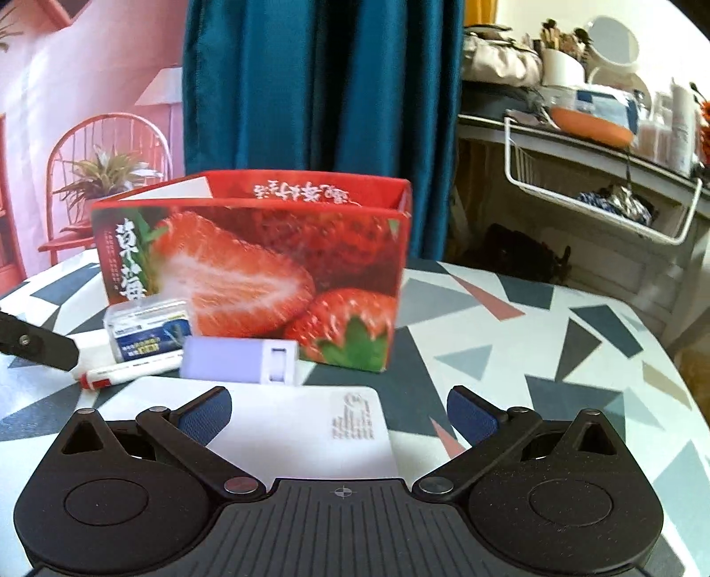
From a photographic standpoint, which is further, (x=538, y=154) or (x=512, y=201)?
(x=512, y=201)

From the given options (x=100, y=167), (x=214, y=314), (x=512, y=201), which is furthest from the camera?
(x=512, y=201)

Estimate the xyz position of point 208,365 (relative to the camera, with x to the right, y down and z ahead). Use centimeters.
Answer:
(-9.6, 4.1, 23.1)

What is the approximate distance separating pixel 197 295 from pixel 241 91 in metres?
0.39

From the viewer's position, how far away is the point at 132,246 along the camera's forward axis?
26.0cm

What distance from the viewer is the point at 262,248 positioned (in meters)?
0.23

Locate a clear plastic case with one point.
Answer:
(149, 326)

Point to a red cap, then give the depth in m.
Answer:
[85, 381], 0.208 m

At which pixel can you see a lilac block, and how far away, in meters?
(242, 360), 0.238 meters

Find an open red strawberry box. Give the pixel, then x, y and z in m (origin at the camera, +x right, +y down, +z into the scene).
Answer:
(266,266), at (-0.053, -0.032, 0.241)

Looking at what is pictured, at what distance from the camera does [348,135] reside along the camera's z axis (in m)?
0.49

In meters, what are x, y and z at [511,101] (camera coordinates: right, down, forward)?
(0.357, -0.431, 0.520)

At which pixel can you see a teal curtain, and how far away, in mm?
(320, 84), 453 mm

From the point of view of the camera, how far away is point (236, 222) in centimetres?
22.9

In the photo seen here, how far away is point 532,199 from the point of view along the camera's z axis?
2.949ft

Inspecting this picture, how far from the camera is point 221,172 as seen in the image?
44.1cm

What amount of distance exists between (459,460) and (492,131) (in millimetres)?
596

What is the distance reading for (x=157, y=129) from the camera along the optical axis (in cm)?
80.5

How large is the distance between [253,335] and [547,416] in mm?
255

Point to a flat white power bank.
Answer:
(293, 426)

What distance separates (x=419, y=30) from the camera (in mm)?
392

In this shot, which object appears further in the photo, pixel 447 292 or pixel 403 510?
pixel 447 292

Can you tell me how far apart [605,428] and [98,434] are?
0.13 meters
